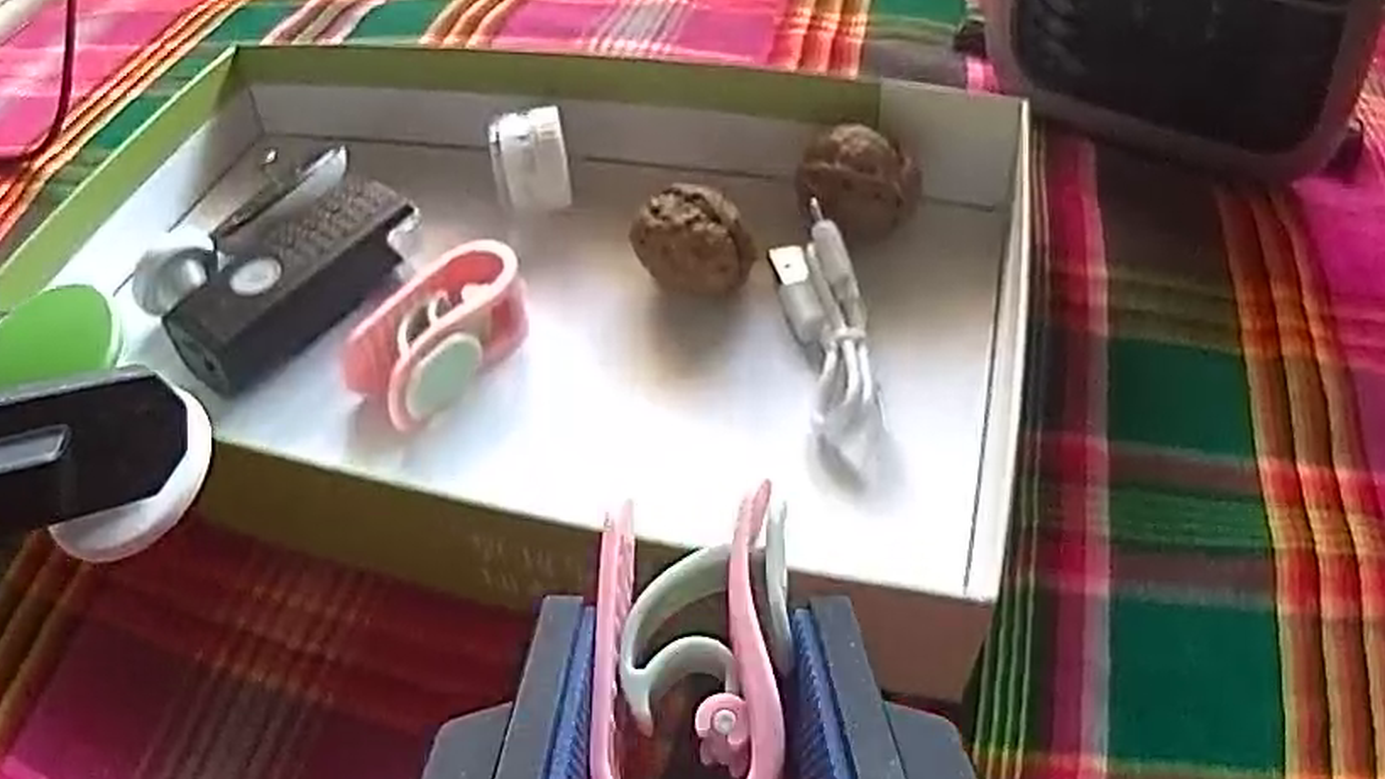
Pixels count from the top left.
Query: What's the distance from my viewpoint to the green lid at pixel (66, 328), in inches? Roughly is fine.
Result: Looks like 5 in.
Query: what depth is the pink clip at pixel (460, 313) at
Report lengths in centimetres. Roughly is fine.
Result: About 22 cm from the camera.
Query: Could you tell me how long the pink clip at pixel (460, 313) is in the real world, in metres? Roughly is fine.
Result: My estimate is 0.05 m.
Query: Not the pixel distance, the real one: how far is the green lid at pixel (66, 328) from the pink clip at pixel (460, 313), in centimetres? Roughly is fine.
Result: They're about 10 cm apart.
